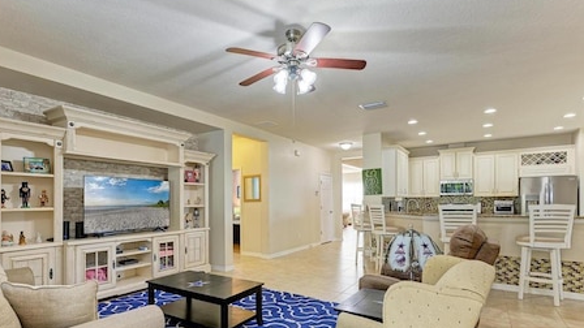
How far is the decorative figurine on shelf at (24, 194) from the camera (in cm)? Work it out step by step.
Edge pixels: (25, 181), (25, 208)
True size: about 29.6 cm
Apparent size = 208 - 181 = 27 px
Focal length: about 320 px
Depth = focal length * true size / apparent size = 320 * 29.6 / 27 = 350.8 cm
